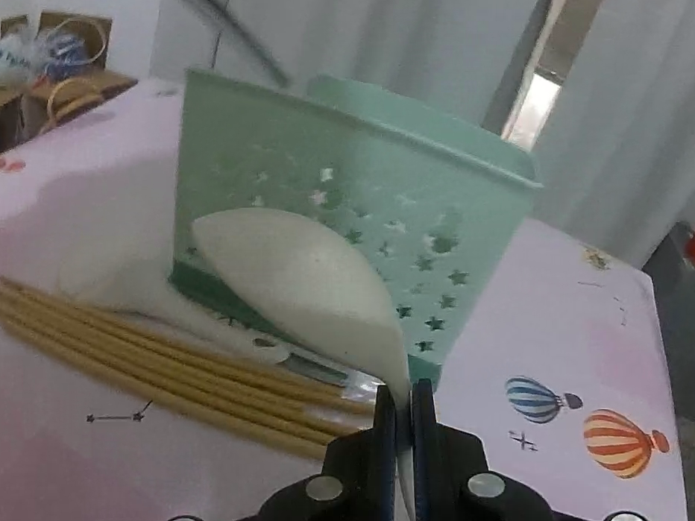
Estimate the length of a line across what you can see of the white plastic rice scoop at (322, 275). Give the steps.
Actual size ≈ 2.6 cm
Edge pixels: (285, 333), (346, 240)
Size in the image = √((346 - 285)² + (333 - 240)²) = 111 px
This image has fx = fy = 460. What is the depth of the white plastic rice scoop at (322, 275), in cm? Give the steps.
Distance from the camera = focal length × actual size / size in the image = 460 × 2.6 / 111 = 10.8 cm
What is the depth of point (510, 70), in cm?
102.8
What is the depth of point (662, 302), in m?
1.01
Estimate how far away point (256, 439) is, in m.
0.21
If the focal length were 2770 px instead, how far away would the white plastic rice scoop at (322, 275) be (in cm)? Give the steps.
Distance from the camera = focal length × actual size / size in the image = 2770 × 2.6 / 111 = 64.9 cm
